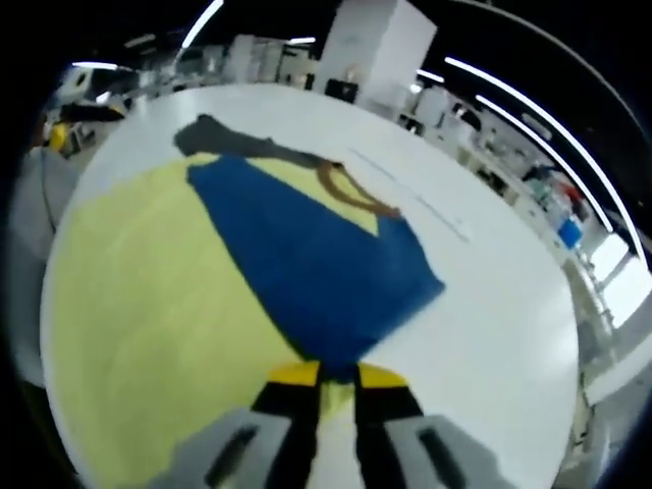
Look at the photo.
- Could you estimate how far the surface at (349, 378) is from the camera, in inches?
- It's about 4.8 inches away.
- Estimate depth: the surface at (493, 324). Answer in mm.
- Maybe 196 millimetres.
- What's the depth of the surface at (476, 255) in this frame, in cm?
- It's about 27.8 centimetres away.
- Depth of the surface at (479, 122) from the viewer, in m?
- Close to 2.608 metres.
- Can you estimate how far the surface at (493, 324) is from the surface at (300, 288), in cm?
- Best guess: 22.4 centimetres.
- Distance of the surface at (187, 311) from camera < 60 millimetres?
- No.
